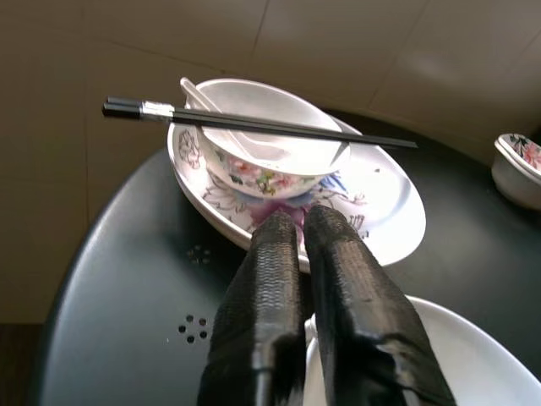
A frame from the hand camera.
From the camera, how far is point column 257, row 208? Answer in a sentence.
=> Point column 257, row 208 appears at a camera distance of 260 mm.
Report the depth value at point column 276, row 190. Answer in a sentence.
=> The z-distance from the camera to point column 276, row 190 is 239 mm.
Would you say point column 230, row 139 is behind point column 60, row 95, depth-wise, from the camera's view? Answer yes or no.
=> no
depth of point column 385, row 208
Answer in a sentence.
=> From where the picture was taken, point column 385, row 208 is about 302 mm away.
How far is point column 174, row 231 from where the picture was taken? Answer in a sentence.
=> The distance from the camera to point column 174, row 231 is 229 mm.
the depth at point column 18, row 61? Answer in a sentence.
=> Relative to the camera, point column 18, row 61 sits at a depth of 383 mm.
